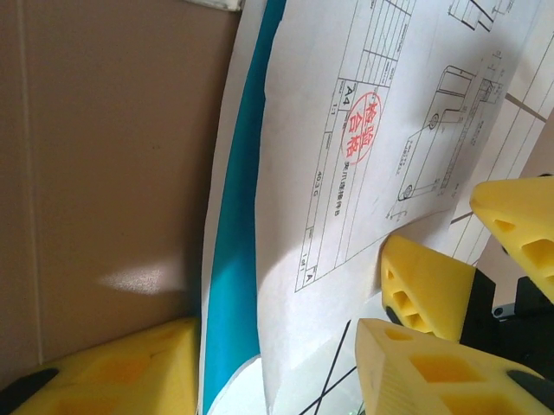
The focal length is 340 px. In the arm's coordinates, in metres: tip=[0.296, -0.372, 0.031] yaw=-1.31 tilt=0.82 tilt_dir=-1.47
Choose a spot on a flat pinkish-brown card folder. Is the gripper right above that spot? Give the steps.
Flat pinkish-brown card folder: pixel (104, 173)
Going straight down, the gripper lands at: (240, 302)
Error right in the image ≈ -0.026 m
Error up in the image ≈ 0.051 m
Image right, in the arm's axes = (cos(yaw), sin(yaw)) = (cos(-1.31), sin(-1.31)) = (0.258, -0.966)
Image up, in the arm's axes = (-sin(yaw), cos(yaw)) = (0.966, 0.258)
Move = error right × image right + error up × image up = -0.026 × (0.258, -0.966) + 0.051 × (0.966, 0.258) = (0.043, 0.038) m
New position = tip + move = (0.296, -0.372) + (0.043, 0.038) = (0.339, -0.334) m
Distance to move = √(0.043² + 0.038²) = 0.057 m
Lined up (within 0.02 m)? 0.057 ≥ 0.02, so no
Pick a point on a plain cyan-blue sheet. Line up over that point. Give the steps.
Plain cyan-blue sheet: pixel (232, 259)
Going straight down, the gripper lands at: (240, 302)
Error right in the image ≈ -0.001 m
Error up in the image ≈ 0.017 m
Image right, in the arm's axes = (cos(yaw), sin(yaw)) = (cos(-1.31), sin(-1.31)) = (0.258, -0.966)
Image up, in the arm's axes = (-sin(yaw), cos(yaw)) = (0.966, 0.258)
Move = error right × image right + error up × image up = -0.001 × (0.258, -0.966) + 0.017 × (0.966, 0.258) = (0.016, 0.005) m
New position = tip + move = (0.296, -0.372) + (0.016, 0.005) = (0.312, -0.367) m
Distance to move = √(0.016² + 0.005²) = 0.017 m
Lined up before the move (within 0.02 m)? 0.017 < 0.02, so yes
